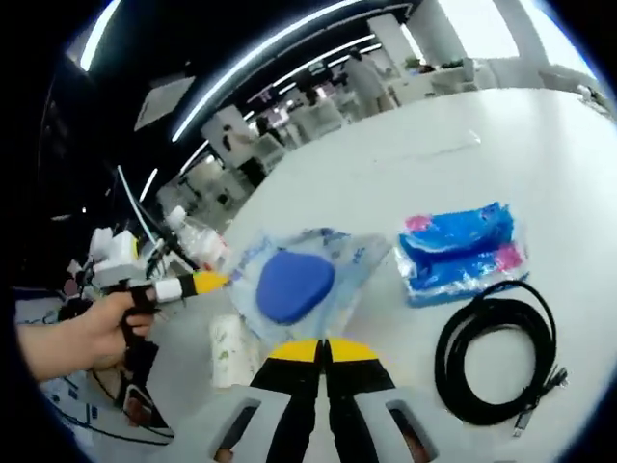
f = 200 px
Camera-to-point at [224, 176] range?
Options: 5.7 m | 3.7 m
3.7 m
How much distance separates the camera from the point at [238, 183]?
Options: 5.7 m | 2.4 m | 3.7 m
3.7 m
Tell me how far it is between the point at [191, 124] and the point at [224, 176].
Options: 3.8 m | 1.0 m | 2.0 m
2.0 m
The point at [207, 313]: less than 0.6 m from camera?
Options: No | Yes
Yes
Estimate how far from the lens the point at [323, 134] is.
Options: 1.1 m | 2.3 m
2.3 m
Say the depth of the point at [191, 124].
Options: 1.7 m | 3.7 m | 7.9 m | 0.8 m
3.7 m
What distance separates the point at [219, 155] from the camera?
Options: 1.8 m | 2.8 m | 4.3 m | 6.7 m
4.3 m
